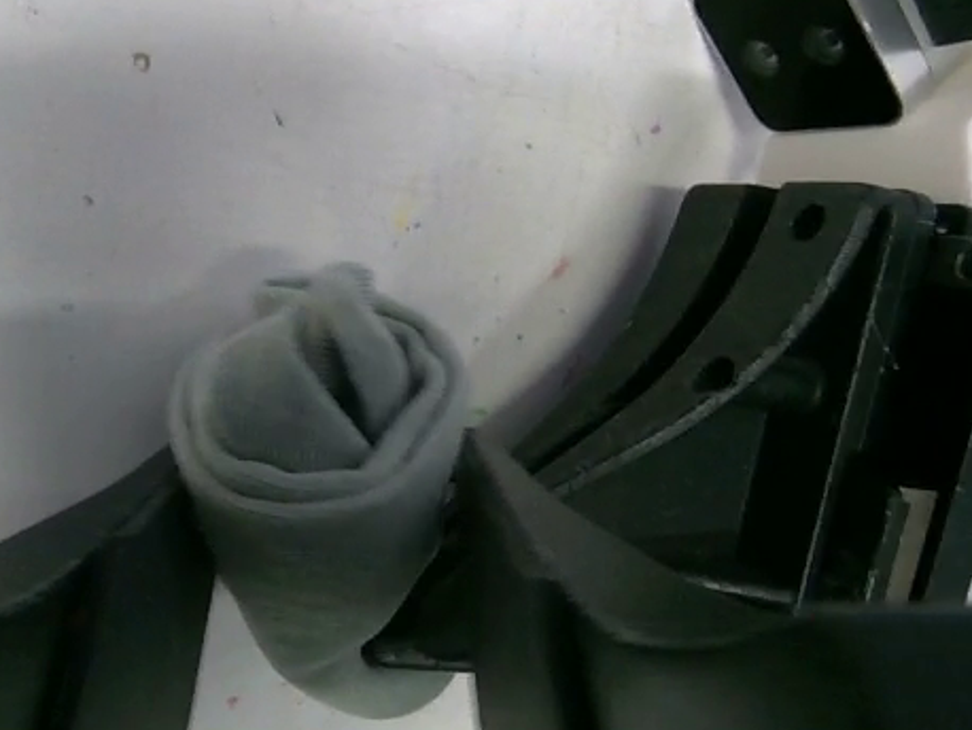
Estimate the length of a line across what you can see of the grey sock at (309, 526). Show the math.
Actual size ≈ 7.5 cm
Edges: (298, 686), (328, 269)
Apparent size = √((328 - 298)² + (686 - 269)²) = 418 px
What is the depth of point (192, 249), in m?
0.141
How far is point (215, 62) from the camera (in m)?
0.134
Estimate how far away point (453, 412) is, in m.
0.135
